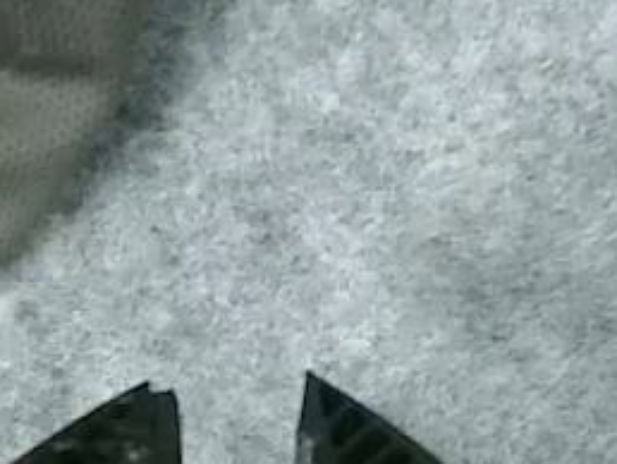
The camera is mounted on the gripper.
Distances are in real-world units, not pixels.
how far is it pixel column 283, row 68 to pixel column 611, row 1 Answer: around 4.4cm
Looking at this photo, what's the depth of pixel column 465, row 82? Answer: around 15.3cm
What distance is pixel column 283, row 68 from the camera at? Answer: around 15.2cm
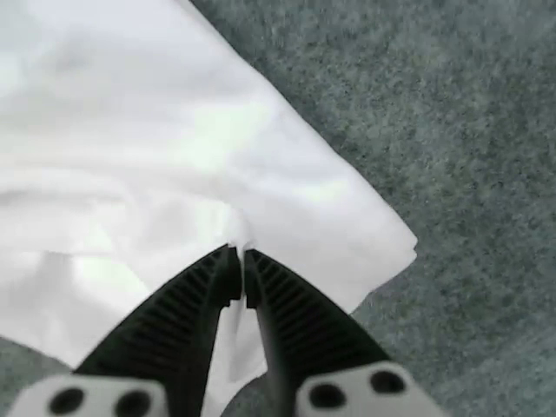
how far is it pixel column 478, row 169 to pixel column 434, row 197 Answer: around 2.2cm
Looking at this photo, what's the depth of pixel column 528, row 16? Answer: around 15.3cm
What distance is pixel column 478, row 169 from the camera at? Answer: around 17.5cm
